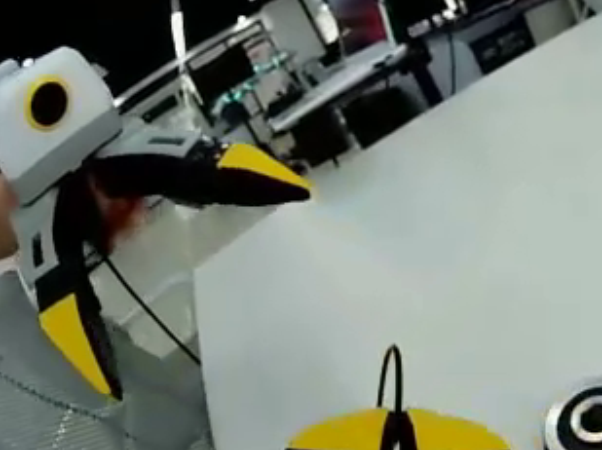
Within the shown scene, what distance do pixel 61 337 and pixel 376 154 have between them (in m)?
0.511

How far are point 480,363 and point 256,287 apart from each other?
0.272 metres

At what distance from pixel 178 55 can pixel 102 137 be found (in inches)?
202.67

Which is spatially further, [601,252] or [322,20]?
[322,20]

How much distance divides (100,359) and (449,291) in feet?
0.669

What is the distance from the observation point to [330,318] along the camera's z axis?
300 mm

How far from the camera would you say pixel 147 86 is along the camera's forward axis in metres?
4.676

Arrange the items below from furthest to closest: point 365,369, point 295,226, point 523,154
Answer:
point 295,226 > point 523,154 > point 365,369

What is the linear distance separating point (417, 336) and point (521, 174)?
0.182m

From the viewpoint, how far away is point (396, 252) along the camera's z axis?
0.326m

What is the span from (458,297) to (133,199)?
216 mm

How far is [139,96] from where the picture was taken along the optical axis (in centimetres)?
468.4

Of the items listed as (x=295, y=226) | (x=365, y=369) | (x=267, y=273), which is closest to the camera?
(x=365, y=369)

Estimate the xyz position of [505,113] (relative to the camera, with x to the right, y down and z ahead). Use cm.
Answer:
(25.0, -13.9, 45.3)

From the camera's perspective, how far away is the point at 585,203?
23.3cm

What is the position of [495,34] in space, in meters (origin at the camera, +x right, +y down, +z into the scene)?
(0.927, -0.957, 1.715)

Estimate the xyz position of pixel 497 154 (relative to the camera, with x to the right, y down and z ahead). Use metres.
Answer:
(0.194, -0.070, 0.371)

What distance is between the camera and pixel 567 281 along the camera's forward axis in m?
0.191

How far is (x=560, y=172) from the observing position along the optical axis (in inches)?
11.10

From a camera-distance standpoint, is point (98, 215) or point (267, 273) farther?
point (267, 273)

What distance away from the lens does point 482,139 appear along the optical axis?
1.403 ft

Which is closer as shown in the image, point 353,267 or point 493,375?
point 493,375

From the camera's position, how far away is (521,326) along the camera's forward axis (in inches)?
7.46
